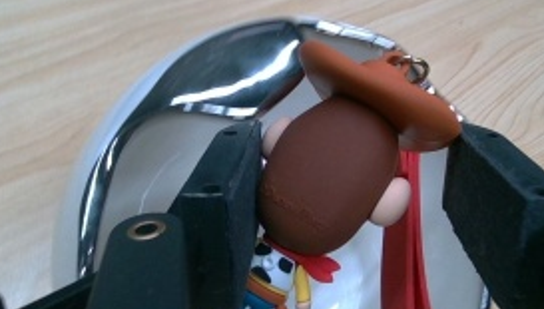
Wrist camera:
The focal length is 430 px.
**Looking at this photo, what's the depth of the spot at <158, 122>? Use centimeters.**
Its depth is about 10.3cm.

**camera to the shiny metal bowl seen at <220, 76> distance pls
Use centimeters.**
It's about 10.5cm away.

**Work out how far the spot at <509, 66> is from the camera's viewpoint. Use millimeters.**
The camera is 300mm from the spot at <509, 66>.

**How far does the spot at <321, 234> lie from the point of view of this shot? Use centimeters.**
Close to 7.5cm.

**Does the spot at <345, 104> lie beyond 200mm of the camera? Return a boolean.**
false

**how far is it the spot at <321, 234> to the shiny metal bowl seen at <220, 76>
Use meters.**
0.049m or so.

